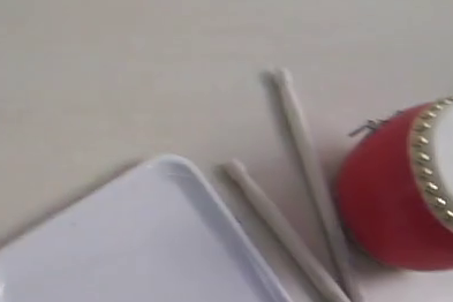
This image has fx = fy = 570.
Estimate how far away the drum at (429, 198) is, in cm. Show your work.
Actual size ≈ 12.8 cm
Edge pixels: (429, 103), (429, 269)
Apparent size = 269 - 103 = 166 px
Depth = focal length × actual size / apparent size = 570 × 12.8 / 166 = 44.0 cm
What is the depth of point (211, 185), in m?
0.46
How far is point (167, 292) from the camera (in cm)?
41.8
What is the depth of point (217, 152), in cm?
47.4
